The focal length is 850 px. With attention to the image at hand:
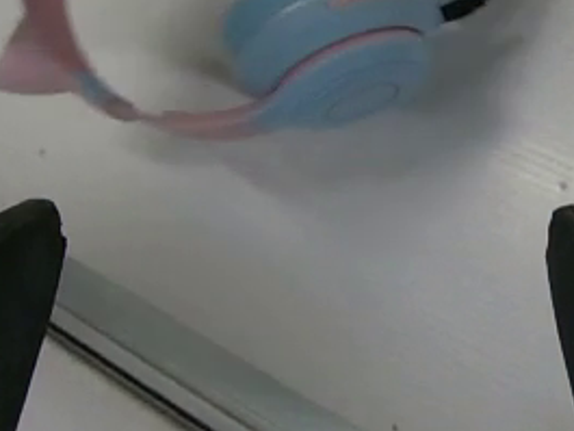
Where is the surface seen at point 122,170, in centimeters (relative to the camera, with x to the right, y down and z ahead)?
(-9.2, -2.6, 48.2)

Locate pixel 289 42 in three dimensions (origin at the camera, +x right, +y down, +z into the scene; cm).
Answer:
(0.1, -6.5, 31.5)

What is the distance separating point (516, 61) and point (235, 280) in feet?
0.577

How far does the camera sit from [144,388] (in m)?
0.457

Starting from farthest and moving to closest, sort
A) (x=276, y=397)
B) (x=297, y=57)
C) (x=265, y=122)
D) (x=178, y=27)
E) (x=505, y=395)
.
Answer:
(x=178, y=27), (x=276, y=397), (x=505, y=395), (x=265, y=122), (x=297, y=57)

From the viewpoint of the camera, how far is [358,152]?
41.3 cm

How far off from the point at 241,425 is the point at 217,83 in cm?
17.6

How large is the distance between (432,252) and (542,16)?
4.70 inches

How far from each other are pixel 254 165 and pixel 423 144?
0.092m

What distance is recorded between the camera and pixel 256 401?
0.424 m

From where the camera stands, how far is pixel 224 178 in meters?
0.449

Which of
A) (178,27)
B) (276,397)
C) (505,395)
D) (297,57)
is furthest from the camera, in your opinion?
(178,27)

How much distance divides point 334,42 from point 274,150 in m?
0.130

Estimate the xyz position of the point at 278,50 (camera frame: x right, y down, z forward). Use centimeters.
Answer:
(-0.3, -6.2, 31.8)

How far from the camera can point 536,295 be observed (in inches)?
14.37

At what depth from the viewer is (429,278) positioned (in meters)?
0.388

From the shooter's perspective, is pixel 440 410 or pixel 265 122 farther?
pixel 440 410

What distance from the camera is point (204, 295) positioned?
0.445 meters

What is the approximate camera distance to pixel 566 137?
36.6 cm

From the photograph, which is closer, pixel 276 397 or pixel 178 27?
pixel 276 397

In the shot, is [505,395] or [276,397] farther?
[276,397]

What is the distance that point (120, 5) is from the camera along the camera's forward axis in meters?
0.499
